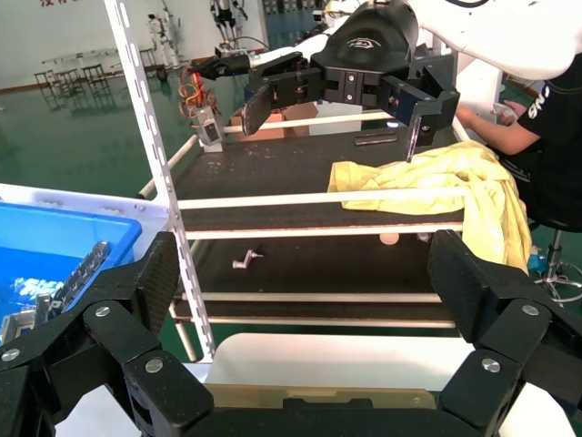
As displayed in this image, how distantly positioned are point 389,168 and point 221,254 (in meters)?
0.767

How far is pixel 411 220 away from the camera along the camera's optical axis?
1.110 meters

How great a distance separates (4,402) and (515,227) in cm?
125.9

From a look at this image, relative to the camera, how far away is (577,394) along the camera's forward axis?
99 millimetres

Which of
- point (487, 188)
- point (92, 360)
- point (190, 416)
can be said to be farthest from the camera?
point (487, 188)

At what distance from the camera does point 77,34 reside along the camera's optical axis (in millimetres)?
5563

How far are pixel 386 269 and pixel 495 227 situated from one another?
18.79 inches

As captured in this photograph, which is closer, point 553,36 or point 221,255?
point 553,36

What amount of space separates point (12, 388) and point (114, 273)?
4.8cm

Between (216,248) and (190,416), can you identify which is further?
(216,248)

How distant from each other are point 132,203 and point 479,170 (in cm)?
95.2

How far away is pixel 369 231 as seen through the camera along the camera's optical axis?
112.1 cm

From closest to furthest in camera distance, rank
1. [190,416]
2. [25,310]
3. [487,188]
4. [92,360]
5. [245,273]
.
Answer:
[190,416], [92,360], [25,310], [487,188], [245,273]

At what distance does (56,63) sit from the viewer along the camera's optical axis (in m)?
5.722

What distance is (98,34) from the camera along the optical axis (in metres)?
5.599

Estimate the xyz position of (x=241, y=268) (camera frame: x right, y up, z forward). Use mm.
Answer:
(-193, -192, 1526)

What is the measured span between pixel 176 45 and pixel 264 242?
529.4cm

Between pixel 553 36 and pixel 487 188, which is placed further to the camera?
pixel 487 188

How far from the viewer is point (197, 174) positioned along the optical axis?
4.884 ft

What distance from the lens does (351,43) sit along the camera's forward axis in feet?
1.040

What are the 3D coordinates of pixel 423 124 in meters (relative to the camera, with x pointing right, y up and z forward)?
(0.086, 0.062, 0.262)

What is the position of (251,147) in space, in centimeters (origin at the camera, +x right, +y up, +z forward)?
(-16.8, 30.0, 166.6)

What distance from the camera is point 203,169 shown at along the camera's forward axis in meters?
1.517
